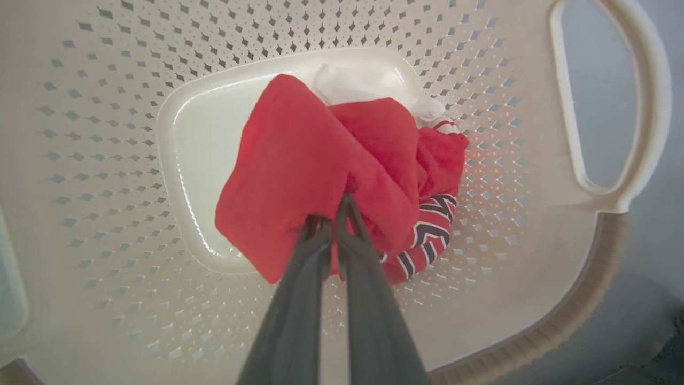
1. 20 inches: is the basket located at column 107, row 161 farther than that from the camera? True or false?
false
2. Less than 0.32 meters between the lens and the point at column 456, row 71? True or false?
true
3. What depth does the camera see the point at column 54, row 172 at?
139 millimeters.
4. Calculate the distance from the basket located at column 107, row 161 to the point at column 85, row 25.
About 83 millimeters, straight-line.
